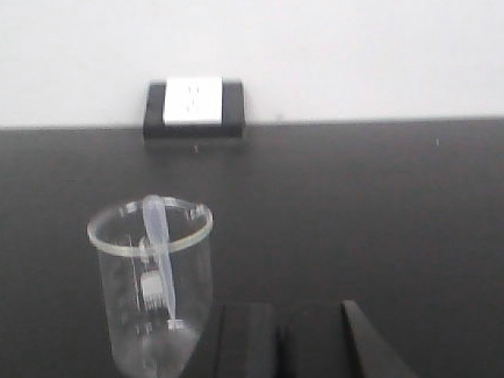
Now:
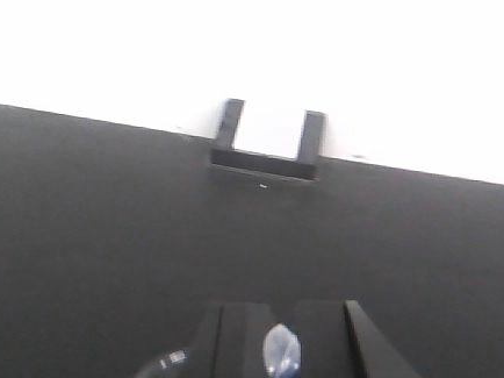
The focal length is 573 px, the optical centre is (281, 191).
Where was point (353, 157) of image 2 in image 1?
[273, 117]
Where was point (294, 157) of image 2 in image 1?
[219, 119]
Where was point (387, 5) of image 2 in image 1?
out of view
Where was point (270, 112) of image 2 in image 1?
[190, 86]
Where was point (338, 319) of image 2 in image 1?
on the gripper
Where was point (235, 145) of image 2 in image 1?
[165, 119]
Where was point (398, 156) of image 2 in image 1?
[314, 108]
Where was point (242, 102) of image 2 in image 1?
[164, 83]
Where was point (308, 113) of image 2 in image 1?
[224, 80]
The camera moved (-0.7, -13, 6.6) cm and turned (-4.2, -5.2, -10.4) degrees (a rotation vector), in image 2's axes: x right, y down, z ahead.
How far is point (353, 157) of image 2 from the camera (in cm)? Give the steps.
In image 1: (273, 117)
Lens distortion: small
Corrected for the turn = (273, 117) rotated by (4.2, 5.2, 10.4) degrees = (343, 78)
Parallax in y = 78 - 157 = -79 px
Pixels from centre = 78 - 191 = -113 px
Depth = (focal length · move down - pixels from centre · move ahead) / parallax = (573 · (-13) - (-113) · 6.6) / (-79) = (-7449 - (-745.8)) / (-79) = -6703.2 / (-79) = 84.9 cm
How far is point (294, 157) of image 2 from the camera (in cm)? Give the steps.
In image 1: (219, 119)
Lens distortion: small
Corrected for the turn = (219, 119) rotated by (4.2, 5.2, 10.4) degrees = (288, 71)
Parallax in y = 71 - 157 = -86 px
Pixels from centre = 71 - 191 = -120 px
Depth = (focal length · move down - pixels from centre · move ahead) / parallax = (573 · (-13) - (-120) · 6.6) / (-86) = (-7449 - (-792)) / (-86) = -6657 / (-86) = 77.4 cm
